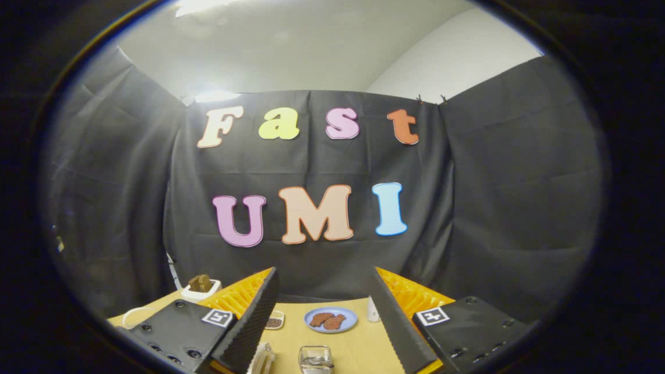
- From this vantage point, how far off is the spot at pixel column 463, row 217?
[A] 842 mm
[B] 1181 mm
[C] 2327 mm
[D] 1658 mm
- A
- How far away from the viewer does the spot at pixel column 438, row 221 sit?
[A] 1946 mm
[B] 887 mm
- B
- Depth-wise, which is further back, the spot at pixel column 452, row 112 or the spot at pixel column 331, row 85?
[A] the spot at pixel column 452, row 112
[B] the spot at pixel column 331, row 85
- B
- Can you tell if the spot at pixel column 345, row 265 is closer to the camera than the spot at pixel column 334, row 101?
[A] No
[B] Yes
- B
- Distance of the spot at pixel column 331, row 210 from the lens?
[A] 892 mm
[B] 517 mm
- A
